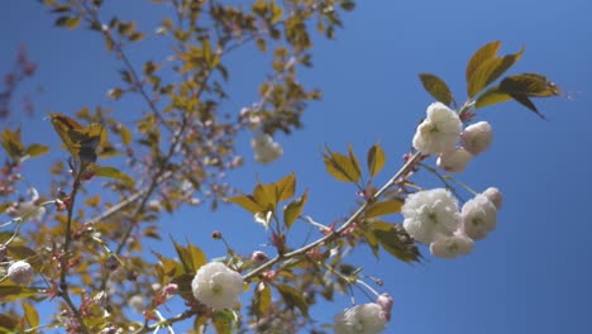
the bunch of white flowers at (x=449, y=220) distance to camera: 22 inches
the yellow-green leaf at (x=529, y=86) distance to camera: 20 inches
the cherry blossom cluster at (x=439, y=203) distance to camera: 22 inches
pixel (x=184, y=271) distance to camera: 23 inches
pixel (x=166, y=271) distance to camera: 23 inches
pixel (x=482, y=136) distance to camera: 22 inches
